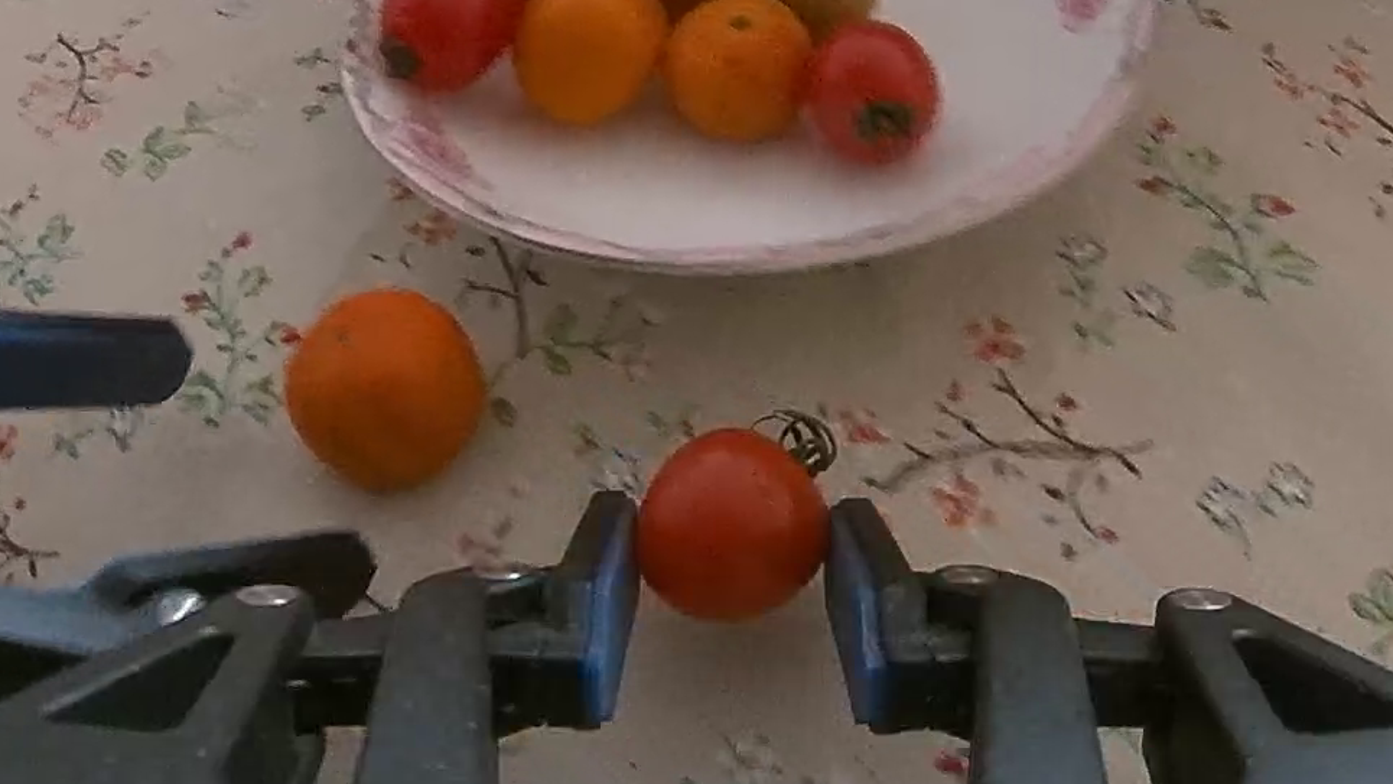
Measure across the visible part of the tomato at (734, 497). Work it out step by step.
Actual size ≈ 2.6 cm
Edge pixels: (730, 620), (737, 427)
Size in the image = √((737 − 730)² + (620 − 427)²) = 193 px
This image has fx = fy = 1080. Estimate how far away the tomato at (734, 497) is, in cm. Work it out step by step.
Distance = focal length × actual size / size in the image = 1080 × 2.6 / 193 = 14.5 cm
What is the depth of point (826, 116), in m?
0.21
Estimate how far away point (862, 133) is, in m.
0.21
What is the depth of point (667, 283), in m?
0.22
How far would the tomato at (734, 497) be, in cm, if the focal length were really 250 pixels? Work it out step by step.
Distance = focal length × actual size / size in the image = 250 × 2.6 / 193 = 3.4 cm
